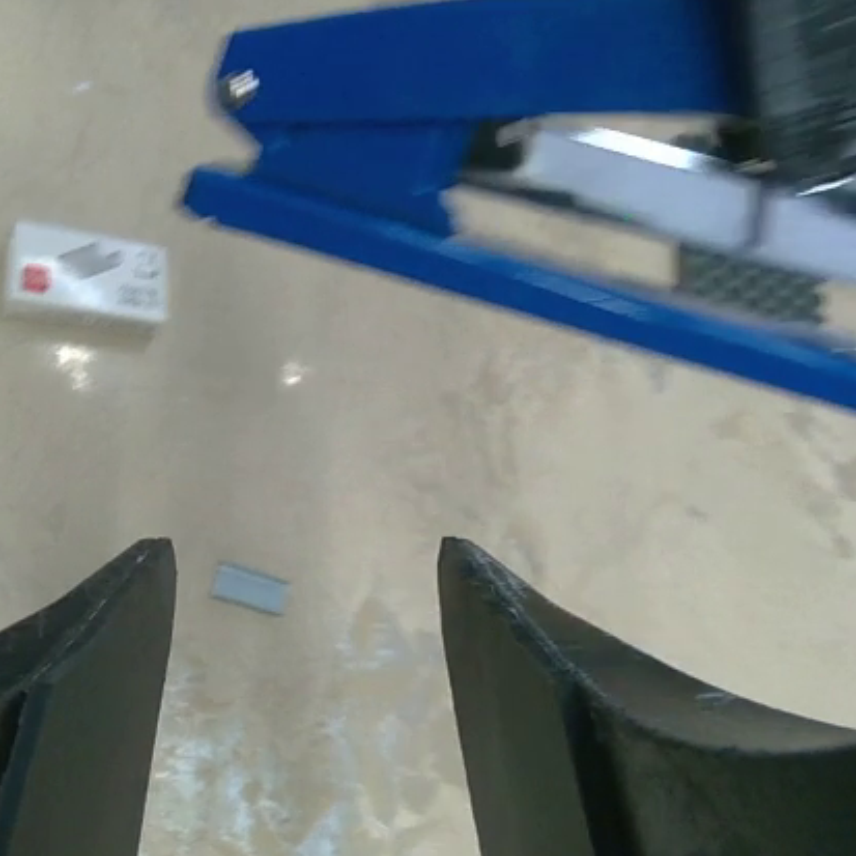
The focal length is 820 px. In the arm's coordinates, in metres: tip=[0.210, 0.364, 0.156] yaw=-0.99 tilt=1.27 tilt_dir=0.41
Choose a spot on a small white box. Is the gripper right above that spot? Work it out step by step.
Small white box: pixel (63, 270)
Going straight down, the gripper lands at: (105, 645)
Offset right in the picture ≈ -0.030 m
Offset up in the picture ≈ 0.122 m
Picture right, in the arm's axes = (cos(yaw), sin(yaw)) = (cos(-0.99), sin(-0.99)) = (0.549, -0.836)
Picture up, in the arm's axes = (-sin(yaw), cos(yaw)) = (0.836, 0.549)
Move = offset right × picture right + offset up × picture up = -0.030 × (0.549, -0.836) + 0.122 × (0.836, 0.549) = (0.086, 0.092) m
New position = tip + move = (0.210, 0.364) + (0.086, 0.092) = (0.296, 0.456) m
Distance to move = √(0.086² + 0.092²) = 0.126 m
Lined up (within 0.02 m)? 0.126 ≥ 0.02, so no
